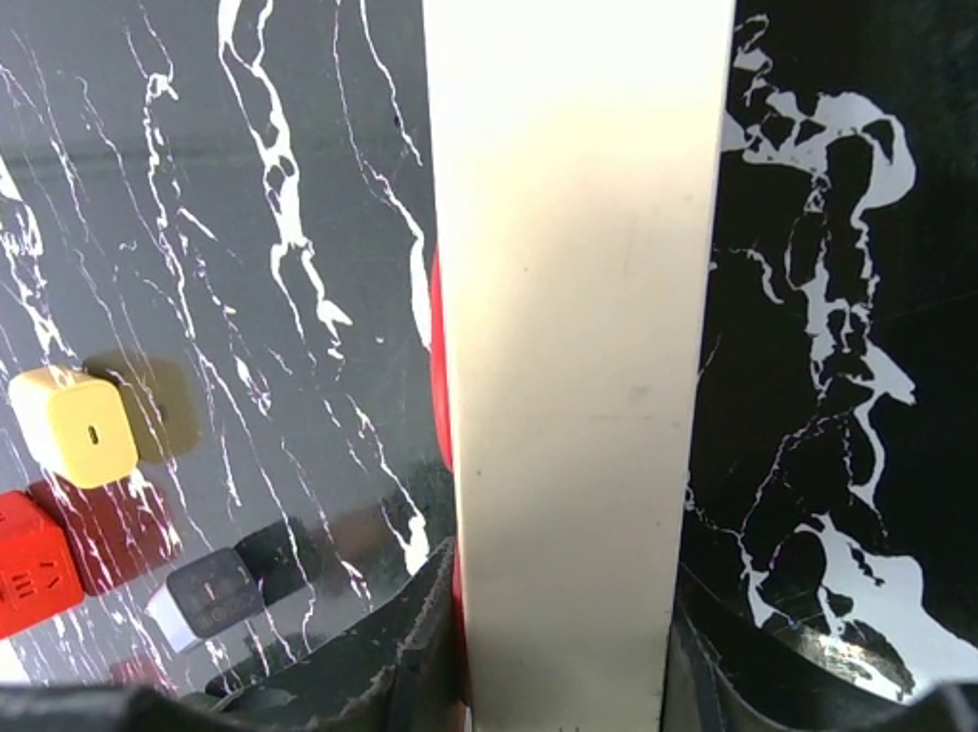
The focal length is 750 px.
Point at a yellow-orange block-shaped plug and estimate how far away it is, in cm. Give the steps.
Pixel: (69, 412)
Edges: (54, 366), (94, 486)
Apparent size = sqrt((94 - 54)**2 + (486 - 366)**2) = 126 px
Actual size ~ 5.2 cm
Depth = focal length * actual size / apparent size = 750 * 5.2 / 126 = 31.0 cm
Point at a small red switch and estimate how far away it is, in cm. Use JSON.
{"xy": [10, 575], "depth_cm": 42.2}
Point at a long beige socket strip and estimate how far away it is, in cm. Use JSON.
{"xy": [578, 102], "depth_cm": 6.6}
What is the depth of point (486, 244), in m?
0.073
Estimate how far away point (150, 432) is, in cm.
29.7
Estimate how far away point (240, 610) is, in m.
0.278
